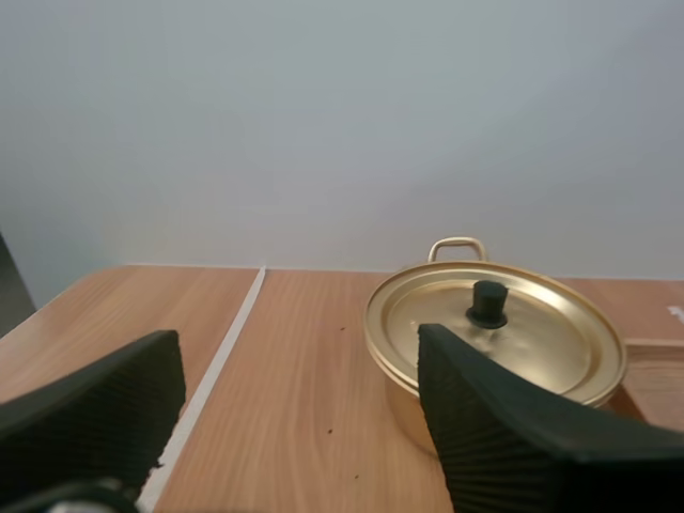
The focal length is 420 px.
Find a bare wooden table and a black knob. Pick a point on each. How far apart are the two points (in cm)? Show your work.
Bare wooden table: at (289, 429), depth ≈ 29.7 cm
Black knob: at (490, 305), depth ≈ 27.3 cm
Difference across the image ≈ 16.4 cm
Depth difference = 29.7 - 27.3 = 2.4 cm
Total distance = √(difference across the image² + depth difference²) = √(16.4² + 2.4²) = 16.6 cm
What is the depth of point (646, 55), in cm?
38.7
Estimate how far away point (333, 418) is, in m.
0.307
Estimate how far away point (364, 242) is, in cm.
49.4
